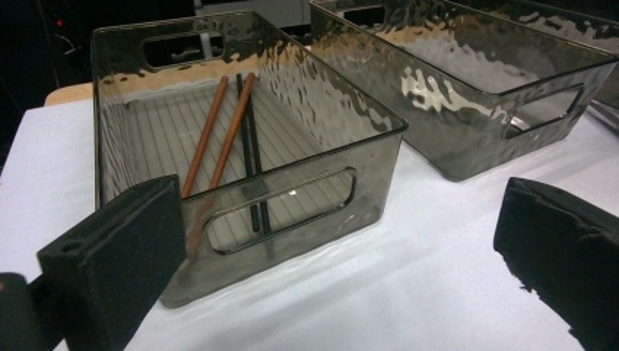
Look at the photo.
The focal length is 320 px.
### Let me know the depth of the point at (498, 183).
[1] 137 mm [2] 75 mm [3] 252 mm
[3]

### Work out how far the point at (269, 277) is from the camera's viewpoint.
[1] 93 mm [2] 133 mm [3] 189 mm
[3]

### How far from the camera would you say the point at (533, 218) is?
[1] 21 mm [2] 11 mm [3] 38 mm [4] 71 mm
[4]

